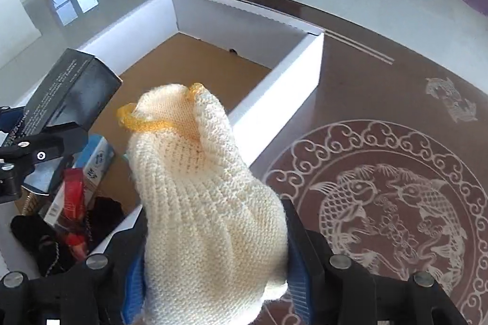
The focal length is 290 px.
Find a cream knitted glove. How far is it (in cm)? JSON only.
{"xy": [207, 209], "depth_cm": 10.0}
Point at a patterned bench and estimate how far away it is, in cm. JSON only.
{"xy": [401, 195], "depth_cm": 30.5}
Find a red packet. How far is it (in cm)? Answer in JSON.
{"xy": [75, 185], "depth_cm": 32.7}
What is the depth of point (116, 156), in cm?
40.9
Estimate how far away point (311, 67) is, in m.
0.375
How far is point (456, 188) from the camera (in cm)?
28.9
